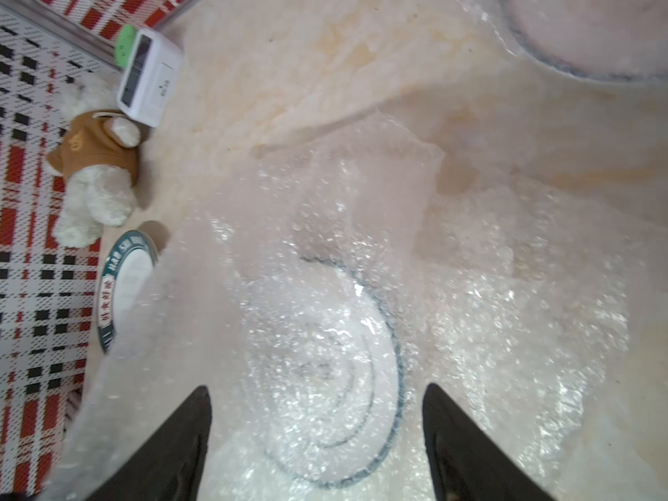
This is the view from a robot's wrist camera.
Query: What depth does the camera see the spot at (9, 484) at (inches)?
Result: The range from the camera to the spot at (9, 484) is 20.1 inches.
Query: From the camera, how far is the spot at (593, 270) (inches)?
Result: The distance from the camera to the spot at (593, 270) is 7.3 inches.
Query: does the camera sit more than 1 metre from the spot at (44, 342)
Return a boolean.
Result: false
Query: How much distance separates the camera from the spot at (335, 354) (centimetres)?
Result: The spot at (335, 354) sits 25.7 centimetres from the camera.
